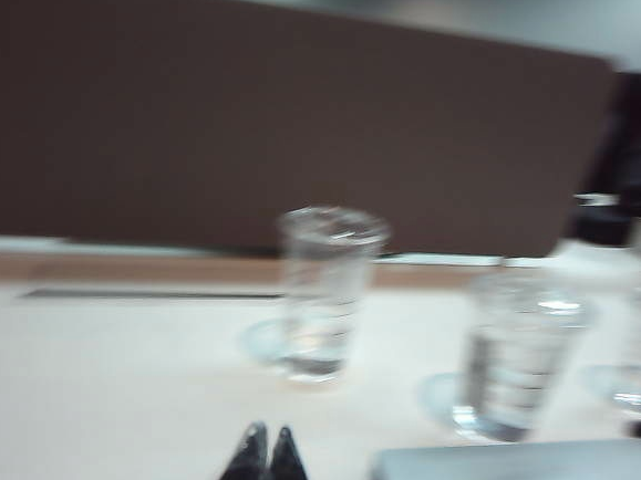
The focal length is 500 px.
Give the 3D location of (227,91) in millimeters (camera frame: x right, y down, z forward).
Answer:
(-121, -194, 658)

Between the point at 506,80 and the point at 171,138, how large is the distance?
1.565 feet

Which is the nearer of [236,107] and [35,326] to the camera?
[35,326]

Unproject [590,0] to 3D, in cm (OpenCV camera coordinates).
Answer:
(102.3, -90.9, 191.8)

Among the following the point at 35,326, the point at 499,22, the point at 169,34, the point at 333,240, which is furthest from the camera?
the point at 499,22

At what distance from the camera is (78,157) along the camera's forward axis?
65.8 cm

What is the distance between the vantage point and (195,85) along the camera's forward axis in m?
0.648

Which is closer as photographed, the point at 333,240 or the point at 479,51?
the point at 333,240

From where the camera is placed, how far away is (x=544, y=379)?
393 mm

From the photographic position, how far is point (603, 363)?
583mm

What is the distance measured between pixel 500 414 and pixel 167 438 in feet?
0.864

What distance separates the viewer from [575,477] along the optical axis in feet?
1.182

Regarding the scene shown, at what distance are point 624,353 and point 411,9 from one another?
174.9cm

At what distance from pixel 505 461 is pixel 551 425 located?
0.116 meters

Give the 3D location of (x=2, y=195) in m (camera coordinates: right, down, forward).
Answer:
(-0.414, -0.058, 0.659)

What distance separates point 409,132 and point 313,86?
0.509 feet

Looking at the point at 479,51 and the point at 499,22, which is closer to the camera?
the point at 479,51

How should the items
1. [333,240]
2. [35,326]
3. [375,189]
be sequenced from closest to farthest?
[333,240]
[35,326]
[375,189]

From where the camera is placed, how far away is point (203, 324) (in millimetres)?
558

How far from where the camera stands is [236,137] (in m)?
0.686

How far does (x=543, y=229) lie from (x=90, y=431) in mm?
739

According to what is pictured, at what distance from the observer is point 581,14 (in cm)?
193.8

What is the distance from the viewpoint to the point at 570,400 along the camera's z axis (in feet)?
1.636
